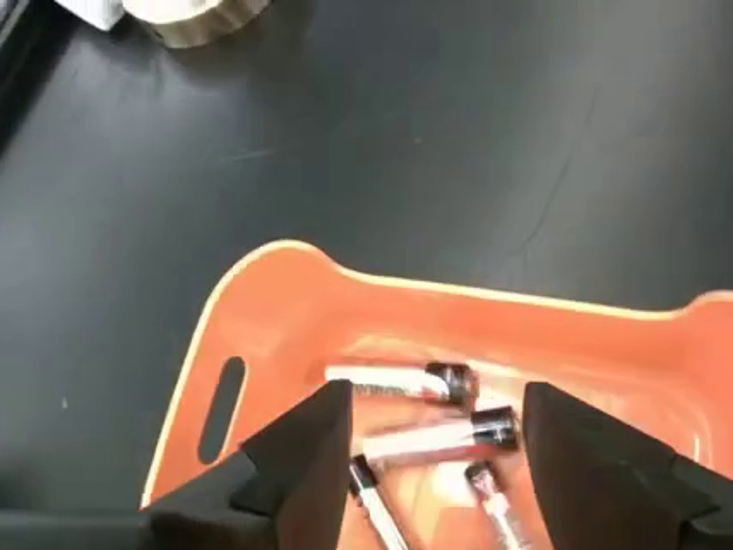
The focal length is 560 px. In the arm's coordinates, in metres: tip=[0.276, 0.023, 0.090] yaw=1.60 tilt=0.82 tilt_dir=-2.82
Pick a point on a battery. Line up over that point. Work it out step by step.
Battery: at (476, 436)
Going straight down, the gripper lands at: (498, 475)
Gap right in the picture ≈ -0.006 m
Gap up in the picture ≈ 0.013 m
Picture right, in the arm's axes = (cos(yaw), sin(yaw)) = (cos(1.60), sin(1.60)) = (-0.029, 1.000)
Picture up, in the arm's axes = (-sin(yaw), cos(yaw)) = (-1.000, -0.029)
Move = gap right × picture right + gap up × picture up = -0.006 × (-0.029, 1.000) + 0.013 × (-1.000, -0.029) = (-0.013, -0.006) m
Goal = tip + move = (0.276, 0.023) + (-0.013, -0.006) = (0.263, 0.017) m
Length of the move = √((-0.013)² + (-0.006)²) = 0.014 m
Already lined up (within 0.02 m)? 0.014 < 0.02, so yes
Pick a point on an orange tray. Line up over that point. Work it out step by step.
Orange tray: at (713, 374)
Going straight down, the gripper lands at: (498, 475)
Gap right in the picture ≈ 0.065 m
Gap up in the picture ≈ 0.020 m
Picture right, in the arm's axes = (cos(yaw), sin(yaw)) = (cos(1.60), sin(1.60)) = (-0.029, 1.000)
Picture up, in the arm's axes = (-sin(yaw), cos(yaw)) = (-1.000, -0.029)
Move = gap right × picture right + gap up × picture up = 0.065 × (-0.029, 1.000) + 0.020 × (-1.000, -0.029) = (-0.022, 0.064) m
Goal = tip + move = (0.276, 0.023) + (-0.022, 0.064) = (0.254, 0.087) m
Length of the move = √((-0.022)² + 0.064²) = 0.068 m
Already lined up (within 0.02 m)? 0.068 ≥ 0.02, so no
